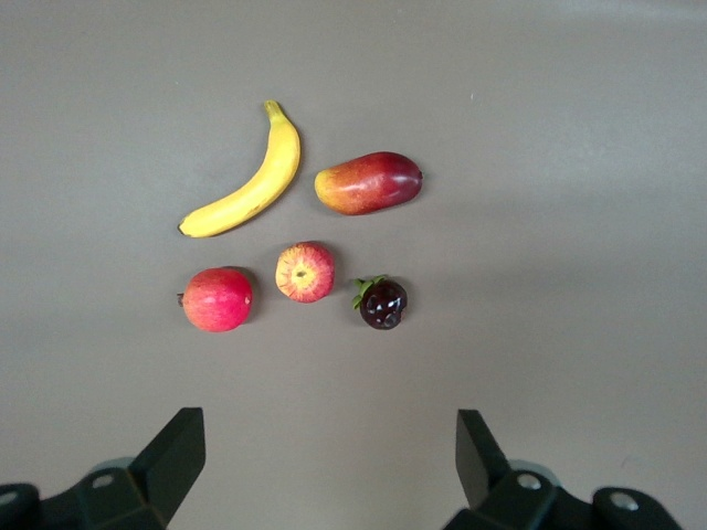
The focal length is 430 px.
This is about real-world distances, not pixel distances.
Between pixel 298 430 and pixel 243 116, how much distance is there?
415 millimetres

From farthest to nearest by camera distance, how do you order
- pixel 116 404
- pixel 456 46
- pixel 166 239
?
1. pixel 116 404
2. pixel 166 239
3. pixel 456 46

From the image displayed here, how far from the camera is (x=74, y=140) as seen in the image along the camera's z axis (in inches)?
20.54

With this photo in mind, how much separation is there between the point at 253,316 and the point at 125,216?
0.669 ft

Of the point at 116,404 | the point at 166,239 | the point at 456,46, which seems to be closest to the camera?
the point at 456,46

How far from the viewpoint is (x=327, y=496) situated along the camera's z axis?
0.60 metres

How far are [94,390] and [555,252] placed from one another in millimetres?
636

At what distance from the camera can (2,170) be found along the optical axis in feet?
1.74

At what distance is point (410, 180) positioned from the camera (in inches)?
18.73

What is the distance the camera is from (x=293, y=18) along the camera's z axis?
494 mm

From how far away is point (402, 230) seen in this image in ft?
1.75

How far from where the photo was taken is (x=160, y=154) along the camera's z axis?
1.717ft

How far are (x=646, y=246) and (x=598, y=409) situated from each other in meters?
0.22

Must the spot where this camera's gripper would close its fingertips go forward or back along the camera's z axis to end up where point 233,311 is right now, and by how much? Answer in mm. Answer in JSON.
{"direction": "forward", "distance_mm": 332}

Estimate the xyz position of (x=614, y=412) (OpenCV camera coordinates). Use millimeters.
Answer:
(345, 191, 569)

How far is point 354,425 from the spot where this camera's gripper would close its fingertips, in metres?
0.44

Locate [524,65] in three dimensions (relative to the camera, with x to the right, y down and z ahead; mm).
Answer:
(195, -239, 497)

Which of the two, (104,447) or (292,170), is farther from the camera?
(104,447)

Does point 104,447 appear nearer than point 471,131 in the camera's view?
No

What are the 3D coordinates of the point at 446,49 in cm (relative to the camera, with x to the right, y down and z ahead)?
(10.4, -25.7, 49.5)

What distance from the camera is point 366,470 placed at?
1.946 ft

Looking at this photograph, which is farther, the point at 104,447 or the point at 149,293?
the point at 104,447

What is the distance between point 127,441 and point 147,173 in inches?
14.52

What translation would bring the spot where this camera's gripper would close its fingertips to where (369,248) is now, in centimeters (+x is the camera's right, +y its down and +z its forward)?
(2.6, -8.8, 37.4)

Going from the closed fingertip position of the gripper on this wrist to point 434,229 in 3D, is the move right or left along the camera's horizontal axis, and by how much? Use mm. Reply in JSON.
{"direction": "right", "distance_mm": 107}

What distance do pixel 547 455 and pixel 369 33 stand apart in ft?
1.94

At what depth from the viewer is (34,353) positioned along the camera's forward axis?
0.57m
